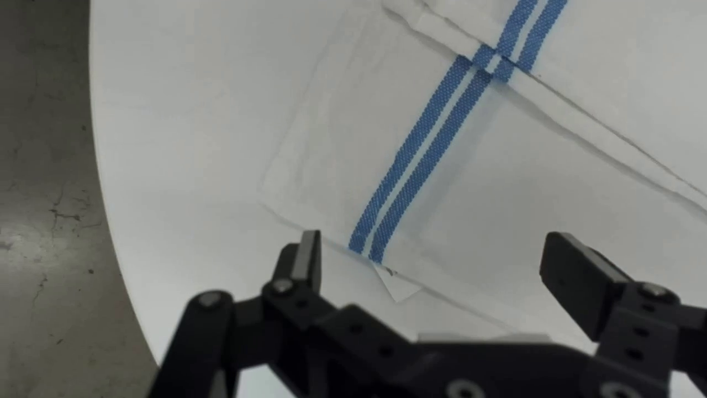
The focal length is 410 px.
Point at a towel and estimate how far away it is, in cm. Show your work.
Position in the image: (435, 173)
Edge pixels: (448, 300), (542, 111)
Apparent span = √((542 - 448)² + (300 - 111)²) = 211 px
Physical span ≈ 13.4 cm
Distance = focal length × physical span / apparent span = 410 × 13.4 / 211 = 26.0 cm
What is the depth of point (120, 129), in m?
0.233
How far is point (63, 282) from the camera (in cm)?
99.0
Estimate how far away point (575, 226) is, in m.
0.263
